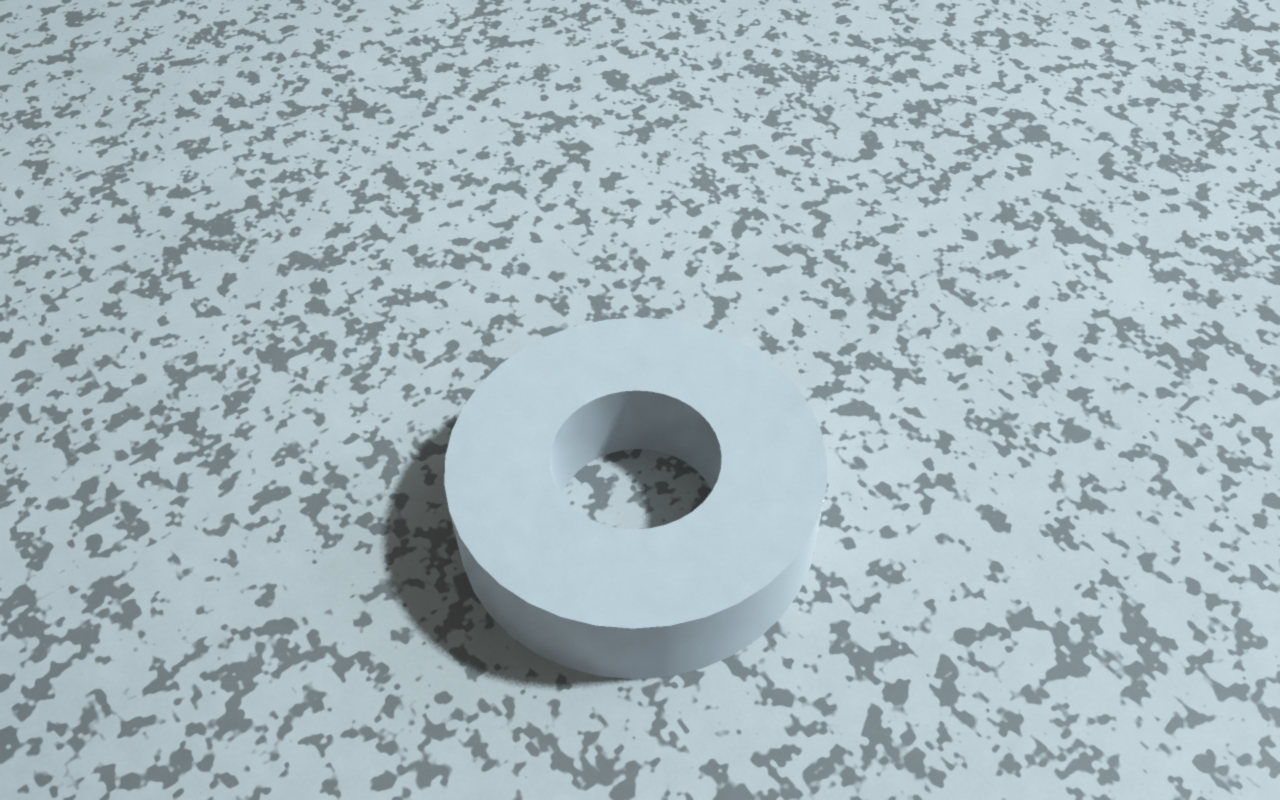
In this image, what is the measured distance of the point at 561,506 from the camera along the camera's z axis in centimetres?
20.6

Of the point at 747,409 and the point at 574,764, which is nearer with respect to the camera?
the point at 574,764

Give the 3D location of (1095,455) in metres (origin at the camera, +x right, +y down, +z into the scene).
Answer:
(0.094, 0.011, 0.235)

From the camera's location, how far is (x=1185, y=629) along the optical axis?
210mm

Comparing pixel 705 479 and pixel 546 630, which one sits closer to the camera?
pixel 546 630

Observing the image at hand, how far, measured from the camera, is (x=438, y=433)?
0.241 meters

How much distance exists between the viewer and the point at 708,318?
0.261 meters

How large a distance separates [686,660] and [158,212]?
0.180 m

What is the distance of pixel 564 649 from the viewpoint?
0.201 metres

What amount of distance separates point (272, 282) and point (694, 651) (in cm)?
13.9

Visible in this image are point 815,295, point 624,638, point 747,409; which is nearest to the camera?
point 624,638

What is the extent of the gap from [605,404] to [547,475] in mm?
22

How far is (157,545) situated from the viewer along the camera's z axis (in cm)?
22.5

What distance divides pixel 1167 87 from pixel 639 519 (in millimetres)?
201

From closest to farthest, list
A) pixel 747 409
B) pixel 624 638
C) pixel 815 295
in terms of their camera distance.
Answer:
1. pixel 624 638
2. pixel 747 409
3. pixel 815 295

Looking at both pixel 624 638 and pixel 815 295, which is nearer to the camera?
pixel 624 638

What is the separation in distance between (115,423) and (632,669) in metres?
0.125

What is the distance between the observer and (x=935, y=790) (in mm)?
192

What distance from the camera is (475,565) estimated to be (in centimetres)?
20.2

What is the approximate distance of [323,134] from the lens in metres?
0.306

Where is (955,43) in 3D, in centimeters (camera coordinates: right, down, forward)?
(9.0, -10.2, 32.8)

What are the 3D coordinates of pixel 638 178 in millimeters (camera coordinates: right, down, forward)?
(0, -57, 292)

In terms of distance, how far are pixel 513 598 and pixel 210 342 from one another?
108 mm
